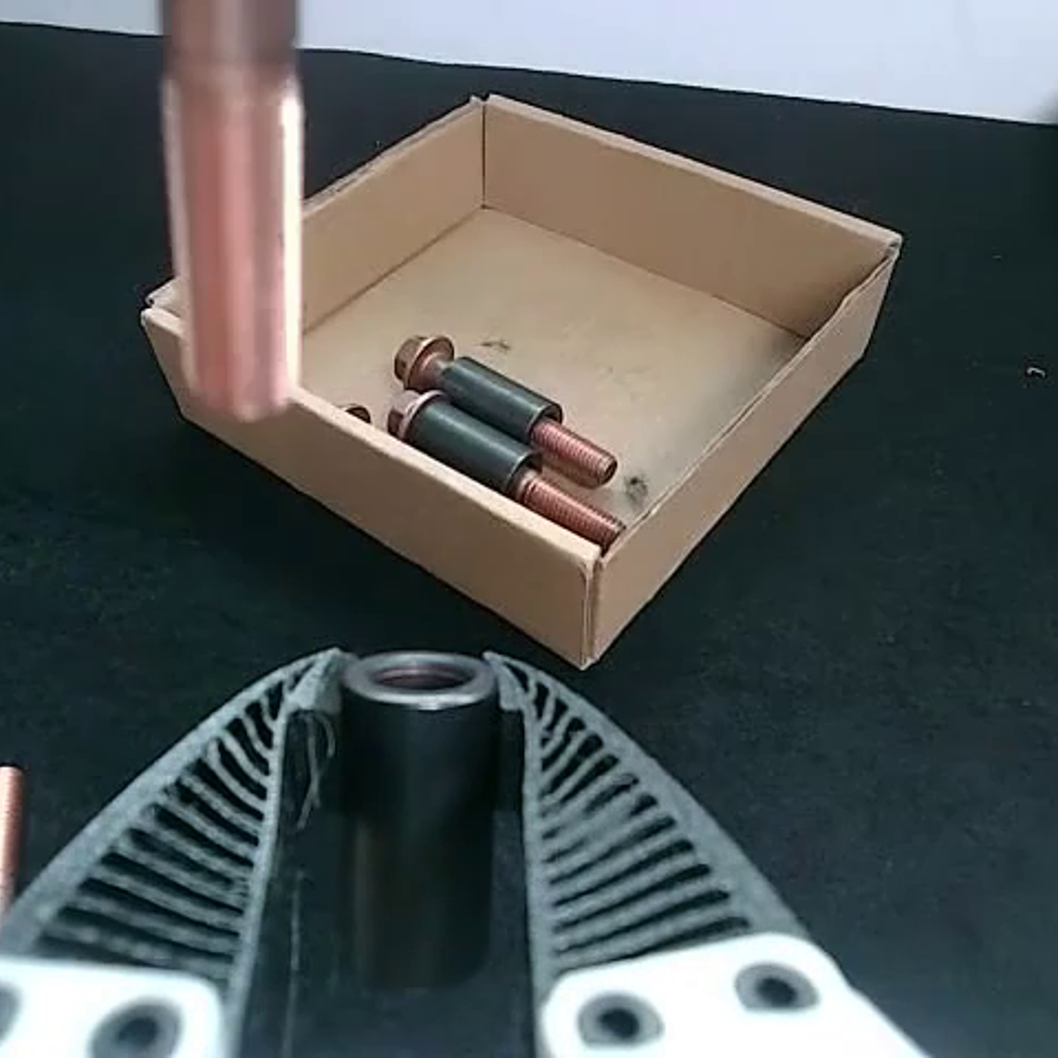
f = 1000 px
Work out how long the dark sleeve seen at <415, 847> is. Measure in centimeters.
4.0 centimeters.
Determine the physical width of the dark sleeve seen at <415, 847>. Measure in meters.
0.017 meters.
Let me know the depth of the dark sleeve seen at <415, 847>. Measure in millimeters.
117 millimeters.
